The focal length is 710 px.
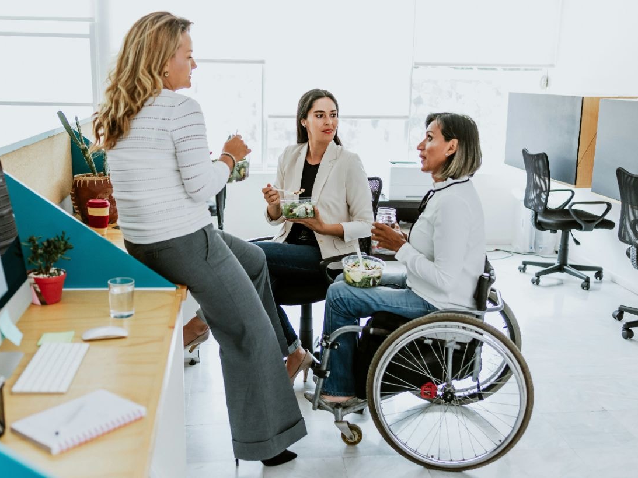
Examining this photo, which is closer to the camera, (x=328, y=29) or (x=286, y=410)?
(x=286, y=410)

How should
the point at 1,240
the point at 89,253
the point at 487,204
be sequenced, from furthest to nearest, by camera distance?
1. the point at 487,204
2. the point at 89,253
3. the point at 1,240

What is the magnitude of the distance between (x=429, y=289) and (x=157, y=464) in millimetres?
1065

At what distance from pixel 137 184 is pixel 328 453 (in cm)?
128

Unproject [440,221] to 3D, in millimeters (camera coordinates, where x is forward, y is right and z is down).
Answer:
(2369, 409, -60)

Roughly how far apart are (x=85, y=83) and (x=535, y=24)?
3.69m

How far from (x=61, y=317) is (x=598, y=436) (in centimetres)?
212

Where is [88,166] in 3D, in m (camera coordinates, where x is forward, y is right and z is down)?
(3.15, -1.03, -0.33)

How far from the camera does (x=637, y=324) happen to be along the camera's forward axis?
3.93 metres

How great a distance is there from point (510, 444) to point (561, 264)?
2.90 meters

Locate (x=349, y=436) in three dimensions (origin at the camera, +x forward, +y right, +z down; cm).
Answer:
(264, 12, 74)

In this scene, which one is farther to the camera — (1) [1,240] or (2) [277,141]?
(2) [277,141]

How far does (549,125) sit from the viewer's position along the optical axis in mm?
5184

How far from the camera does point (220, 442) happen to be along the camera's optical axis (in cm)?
270

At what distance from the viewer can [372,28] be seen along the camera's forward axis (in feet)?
18.6

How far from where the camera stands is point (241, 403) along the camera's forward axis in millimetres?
2378

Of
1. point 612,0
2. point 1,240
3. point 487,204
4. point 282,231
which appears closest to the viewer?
point 1,240

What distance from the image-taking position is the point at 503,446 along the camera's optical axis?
2.40m

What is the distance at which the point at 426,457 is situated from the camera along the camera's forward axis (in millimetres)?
2464

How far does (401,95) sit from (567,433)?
12.0 feet

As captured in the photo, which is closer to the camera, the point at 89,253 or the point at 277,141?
the point at 89,253

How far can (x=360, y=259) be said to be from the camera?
2649 mm

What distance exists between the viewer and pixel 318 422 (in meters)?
2.88
